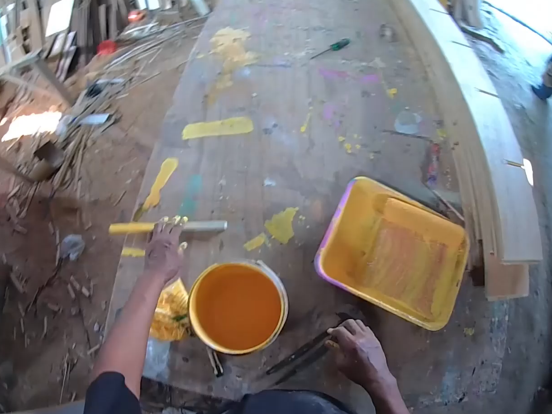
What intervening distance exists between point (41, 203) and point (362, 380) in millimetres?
2403

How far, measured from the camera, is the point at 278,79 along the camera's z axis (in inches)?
37.26

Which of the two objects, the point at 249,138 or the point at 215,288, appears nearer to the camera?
the point at 215,288

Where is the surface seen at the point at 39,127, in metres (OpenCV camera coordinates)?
(-2.355, -0.839, 1.978)

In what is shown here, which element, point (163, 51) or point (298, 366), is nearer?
point (298, 366)

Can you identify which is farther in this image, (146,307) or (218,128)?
(218,128)

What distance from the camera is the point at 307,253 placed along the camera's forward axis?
27.70 inches

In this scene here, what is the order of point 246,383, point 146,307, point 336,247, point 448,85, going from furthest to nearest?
point 448,85
point 336,247
point 246,383
point 146,307

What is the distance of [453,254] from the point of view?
629 mm

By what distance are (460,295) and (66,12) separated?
402.2 centimetres

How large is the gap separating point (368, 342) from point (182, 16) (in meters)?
3.27

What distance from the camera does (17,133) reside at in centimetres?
202.4

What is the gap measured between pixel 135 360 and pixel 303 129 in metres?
0.75

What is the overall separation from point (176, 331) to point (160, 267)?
20.0 centimetres

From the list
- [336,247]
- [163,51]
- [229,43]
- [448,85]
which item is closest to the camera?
[336,247]

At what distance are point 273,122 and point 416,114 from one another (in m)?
0.51

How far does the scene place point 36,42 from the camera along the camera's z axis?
6.877 feet

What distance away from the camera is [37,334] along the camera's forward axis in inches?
49.59

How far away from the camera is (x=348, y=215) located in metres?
0.72

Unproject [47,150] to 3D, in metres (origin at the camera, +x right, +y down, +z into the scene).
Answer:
(-1.977, -0.517, 1.801)

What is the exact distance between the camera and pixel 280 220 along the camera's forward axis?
2.416ft

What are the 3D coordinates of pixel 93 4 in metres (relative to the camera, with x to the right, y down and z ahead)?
(-1.992, -2.402, 2.051)

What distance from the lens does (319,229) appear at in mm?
722
